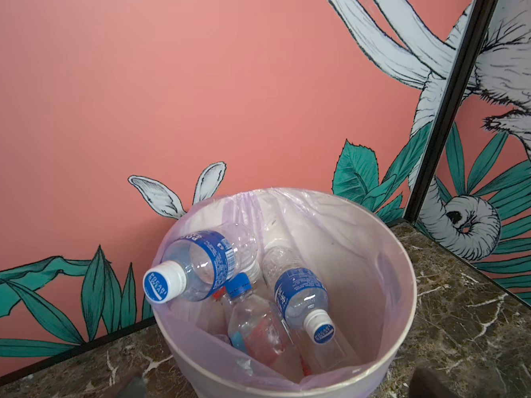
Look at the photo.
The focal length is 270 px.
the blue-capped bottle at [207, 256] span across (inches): 2.4
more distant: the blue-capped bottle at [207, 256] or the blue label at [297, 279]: blue label
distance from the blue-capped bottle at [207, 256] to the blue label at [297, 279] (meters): 0.125
